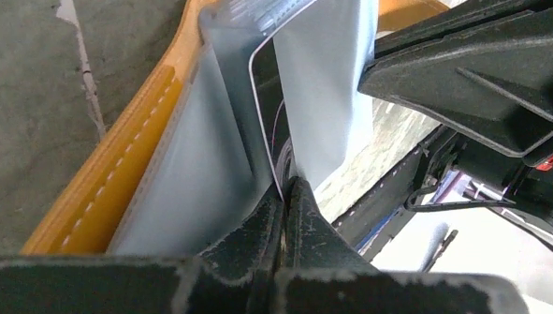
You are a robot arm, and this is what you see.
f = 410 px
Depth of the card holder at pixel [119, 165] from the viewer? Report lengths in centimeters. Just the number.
9.5

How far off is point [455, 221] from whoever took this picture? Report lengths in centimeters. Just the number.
88.4

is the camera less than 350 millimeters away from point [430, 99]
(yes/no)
yes

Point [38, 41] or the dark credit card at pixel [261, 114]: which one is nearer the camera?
point [38, 41]

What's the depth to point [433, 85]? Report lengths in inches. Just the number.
5.9

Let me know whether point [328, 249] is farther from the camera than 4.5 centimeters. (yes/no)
yes

